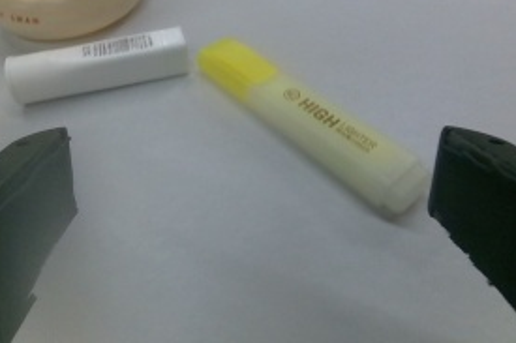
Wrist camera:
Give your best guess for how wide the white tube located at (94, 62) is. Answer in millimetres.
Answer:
23 millimetres
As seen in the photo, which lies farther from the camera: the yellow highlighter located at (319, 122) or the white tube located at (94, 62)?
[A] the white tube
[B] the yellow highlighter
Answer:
A
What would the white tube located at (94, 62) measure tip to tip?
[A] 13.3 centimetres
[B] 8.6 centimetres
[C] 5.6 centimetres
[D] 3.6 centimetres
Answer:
B
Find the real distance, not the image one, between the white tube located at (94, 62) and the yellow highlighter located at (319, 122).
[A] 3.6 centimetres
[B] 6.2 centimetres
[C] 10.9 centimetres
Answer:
C
